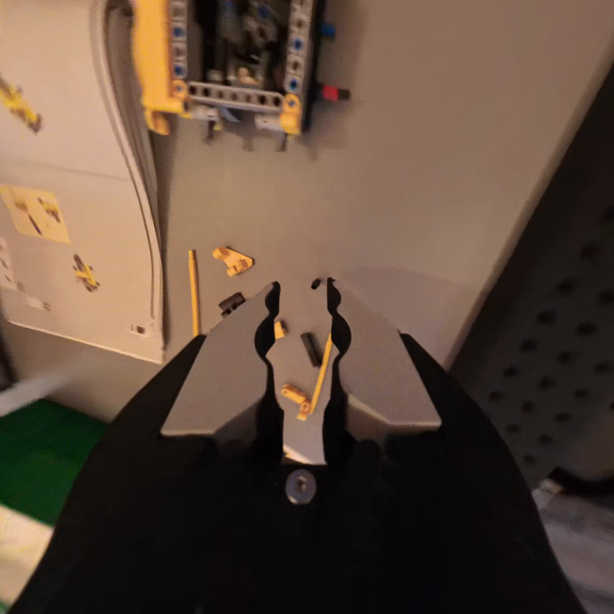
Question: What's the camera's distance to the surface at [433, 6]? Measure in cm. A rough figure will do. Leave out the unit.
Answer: 14

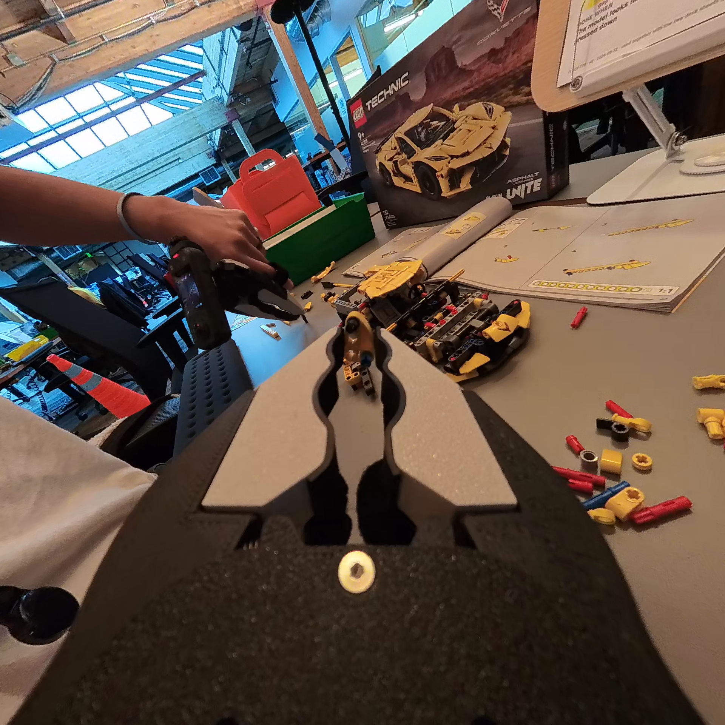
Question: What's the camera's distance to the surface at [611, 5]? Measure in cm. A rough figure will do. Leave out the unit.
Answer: 30

